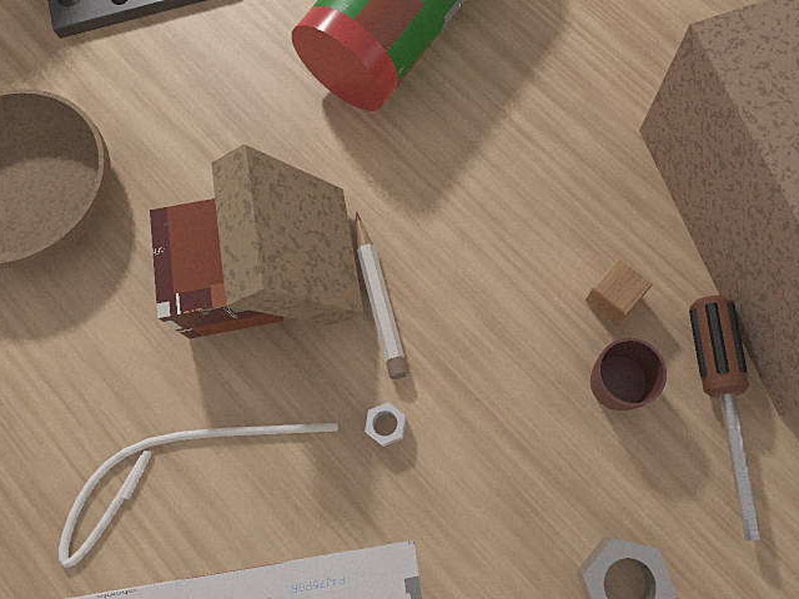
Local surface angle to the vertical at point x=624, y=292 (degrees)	90 deg
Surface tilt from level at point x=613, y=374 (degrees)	0 deg
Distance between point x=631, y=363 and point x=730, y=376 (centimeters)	5 centimeters
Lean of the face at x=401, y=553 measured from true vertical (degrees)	76 deg
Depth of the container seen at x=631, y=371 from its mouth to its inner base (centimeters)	3 centimeters
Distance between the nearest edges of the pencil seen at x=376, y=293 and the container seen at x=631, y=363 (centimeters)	10 centimeters
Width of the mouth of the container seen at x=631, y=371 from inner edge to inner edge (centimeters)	3 centimeters
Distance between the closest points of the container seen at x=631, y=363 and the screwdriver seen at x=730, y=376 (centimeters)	2 centimeters
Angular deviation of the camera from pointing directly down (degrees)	18 deg
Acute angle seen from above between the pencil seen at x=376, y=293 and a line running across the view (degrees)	76 deg
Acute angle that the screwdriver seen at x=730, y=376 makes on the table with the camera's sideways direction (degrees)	88 deg
